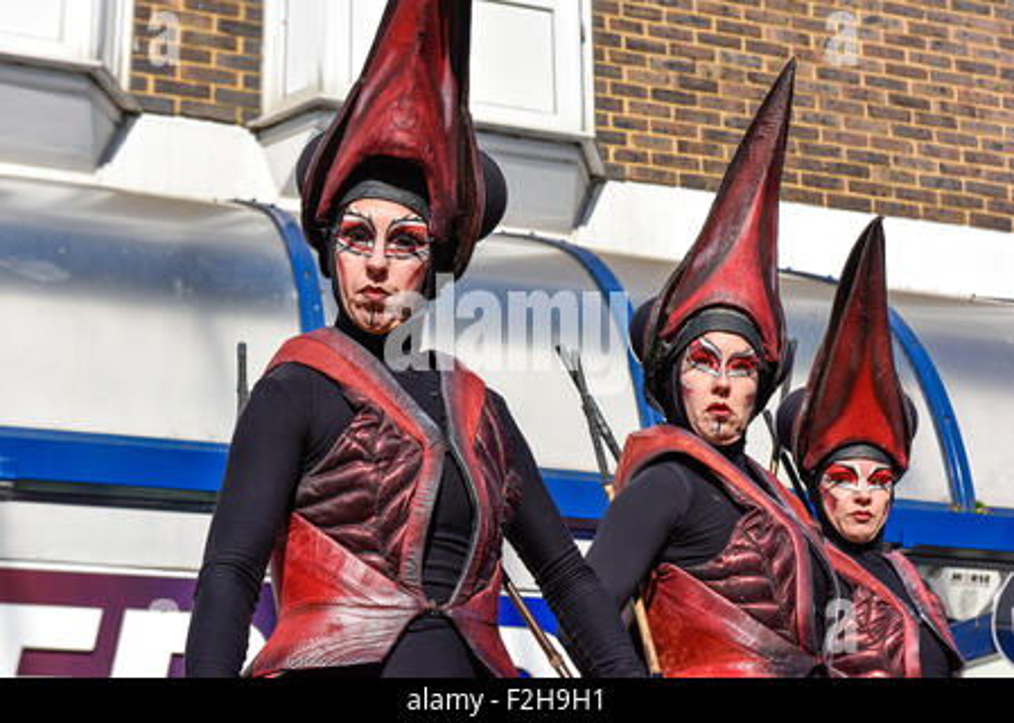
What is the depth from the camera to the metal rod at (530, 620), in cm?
368.6
